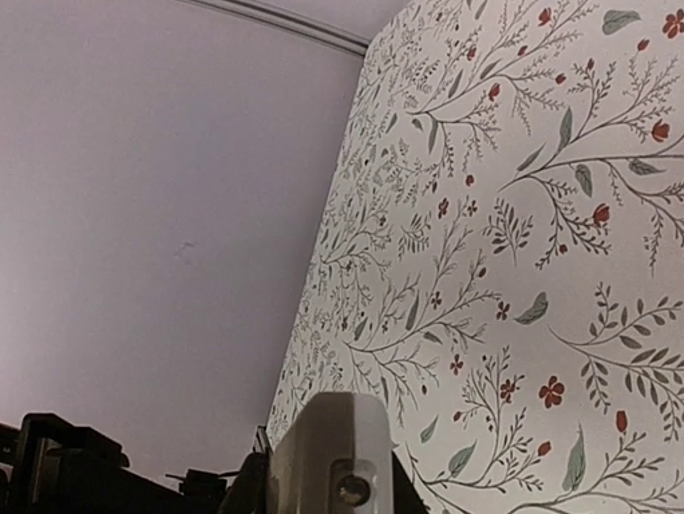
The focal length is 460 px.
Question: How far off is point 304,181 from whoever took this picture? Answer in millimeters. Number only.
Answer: 794

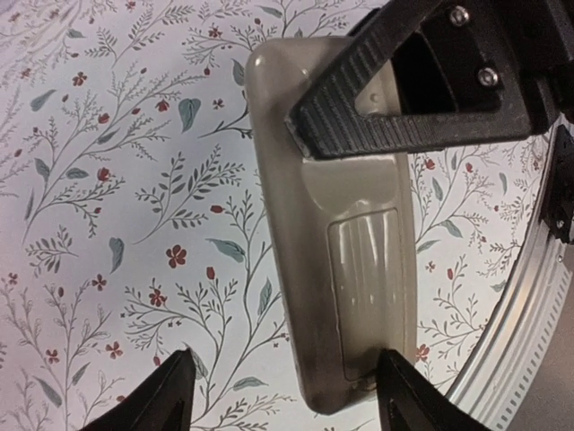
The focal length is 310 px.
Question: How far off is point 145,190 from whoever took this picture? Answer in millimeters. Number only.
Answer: 226

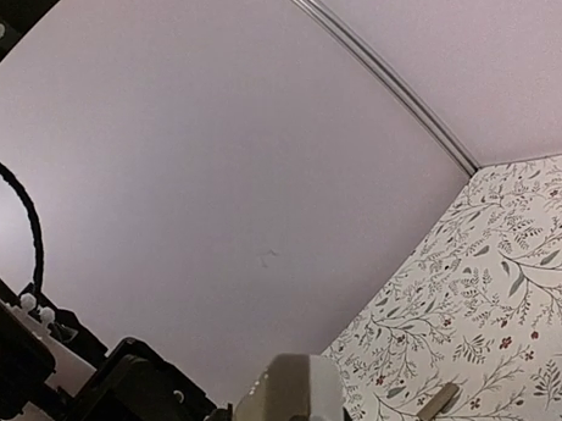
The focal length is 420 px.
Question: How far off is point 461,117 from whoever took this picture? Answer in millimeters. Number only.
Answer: 779

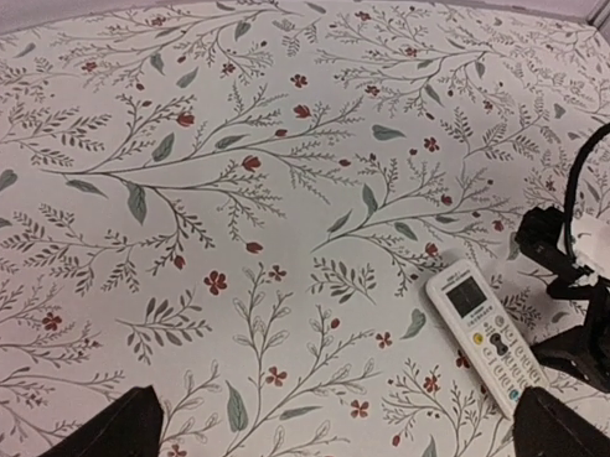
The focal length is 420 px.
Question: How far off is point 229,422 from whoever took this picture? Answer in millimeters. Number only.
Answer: 261

